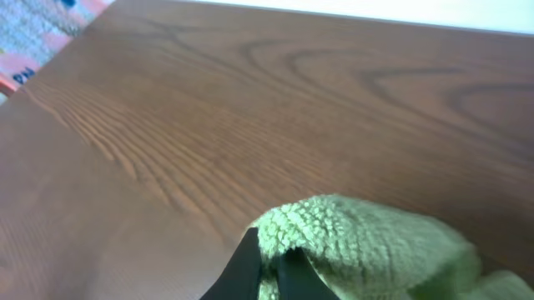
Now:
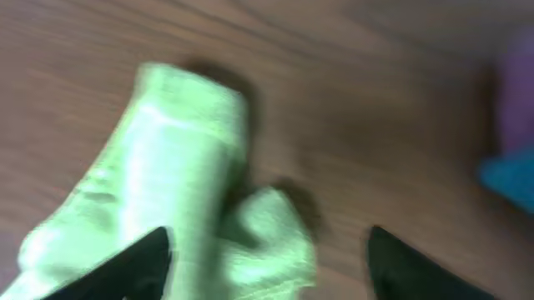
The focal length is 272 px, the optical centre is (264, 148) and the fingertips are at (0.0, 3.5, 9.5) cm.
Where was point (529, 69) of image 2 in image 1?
out of view
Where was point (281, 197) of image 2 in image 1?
[518, 279]
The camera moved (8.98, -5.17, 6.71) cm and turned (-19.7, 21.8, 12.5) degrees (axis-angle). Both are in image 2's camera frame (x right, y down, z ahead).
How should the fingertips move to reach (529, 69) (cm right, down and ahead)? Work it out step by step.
Same point in image 1: out of view, so can't triangulate
Depth by eye: about 17.1 cm
Right of the camera: about 16.8 cm
Down from the camera: about -5.1 cm
From the fingertips = (right, down, depth) - fingertips = (16.8, -5.1, 17.1) - (0.0, 3.5, 9.5) = (16.8, -8.6, 7.6) cm
Is that point where the fingertips would close? no
